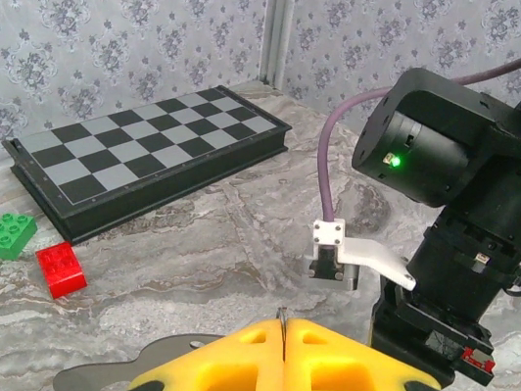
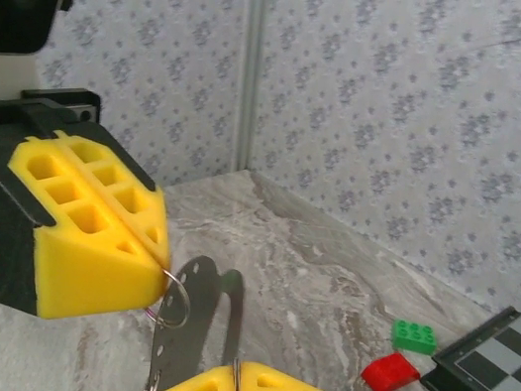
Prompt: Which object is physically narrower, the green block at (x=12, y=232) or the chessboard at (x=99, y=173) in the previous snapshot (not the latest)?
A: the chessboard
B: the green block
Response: B

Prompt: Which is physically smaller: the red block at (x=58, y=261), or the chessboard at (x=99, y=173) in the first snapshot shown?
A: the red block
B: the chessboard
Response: A

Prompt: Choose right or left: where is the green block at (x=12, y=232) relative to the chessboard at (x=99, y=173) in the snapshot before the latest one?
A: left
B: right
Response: A

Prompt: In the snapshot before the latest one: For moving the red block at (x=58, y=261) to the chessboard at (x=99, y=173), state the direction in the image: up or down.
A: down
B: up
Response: B

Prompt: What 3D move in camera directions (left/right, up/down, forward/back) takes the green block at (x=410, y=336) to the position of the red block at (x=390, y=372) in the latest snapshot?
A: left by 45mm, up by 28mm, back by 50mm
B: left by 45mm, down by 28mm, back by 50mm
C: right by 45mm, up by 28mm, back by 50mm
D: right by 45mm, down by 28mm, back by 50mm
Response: B

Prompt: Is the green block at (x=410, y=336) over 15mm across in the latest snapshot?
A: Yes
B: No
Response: A

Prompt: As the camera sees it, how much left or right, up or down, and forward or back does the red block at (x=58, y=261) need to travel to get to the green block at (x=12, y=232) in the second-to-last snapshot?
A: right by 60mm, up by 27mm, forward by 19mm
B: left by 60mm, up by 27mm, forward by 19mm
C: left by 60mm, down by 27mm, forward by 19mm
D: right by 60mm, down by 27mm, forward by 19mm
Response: B

